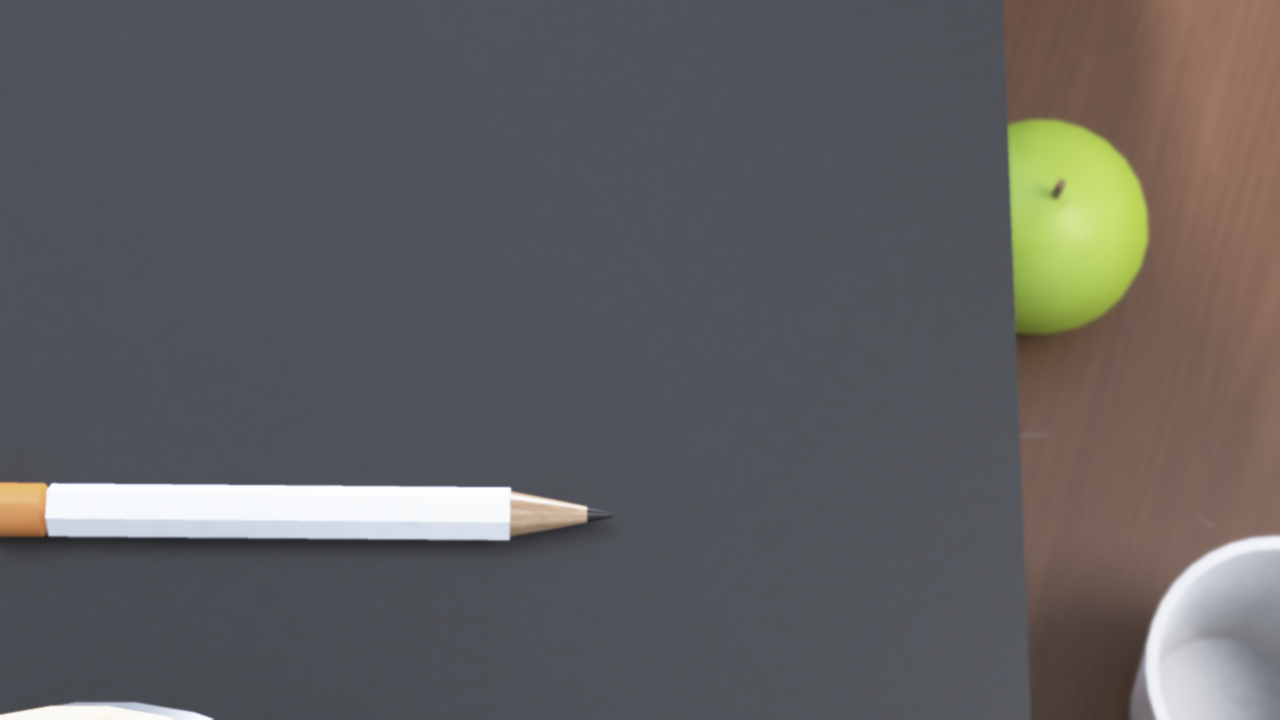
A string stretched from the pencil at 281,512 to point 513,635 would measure 3.8 centimetres.
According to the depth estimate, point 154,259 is 43.0 centimetres from the camera.
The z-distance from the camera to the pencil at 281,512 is 41.2 centimetres.
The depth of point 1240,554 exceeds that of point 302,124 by 31.0 centimetres.
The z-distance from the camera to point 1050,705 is 81.1 centimetres.
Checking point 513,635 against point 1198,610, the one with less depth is point 513,635.
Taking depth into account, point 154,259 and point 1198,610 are 42.7 centimetres apart.
